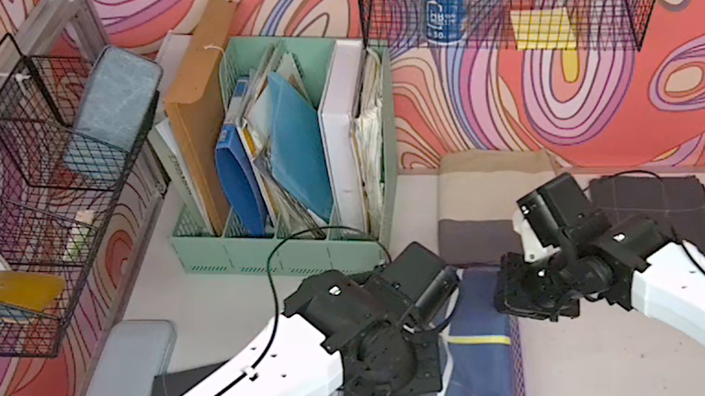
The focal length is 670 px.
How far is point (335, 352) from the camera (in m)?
0.507
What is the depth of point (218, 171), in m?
0.978
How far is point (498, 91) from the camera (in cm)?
114.2
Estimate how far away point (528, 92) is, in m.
1.145
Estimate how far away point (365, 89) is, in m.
0.970
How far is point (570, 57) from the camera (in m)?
1.100
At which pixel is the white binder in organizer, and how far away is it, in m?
(336, 113), 0.932 m
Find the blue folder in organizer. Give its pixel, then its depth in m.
(234, 164), 0.970 m
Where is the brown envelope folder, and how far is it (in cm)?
(198, 96), 84.6 cm
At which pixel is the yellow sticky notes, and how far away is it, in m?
(554, 29), 0.929 m
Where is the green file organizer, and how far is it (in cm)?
(306, 128), 95.4 cm
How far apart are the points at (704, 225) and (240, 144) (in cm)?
75.4
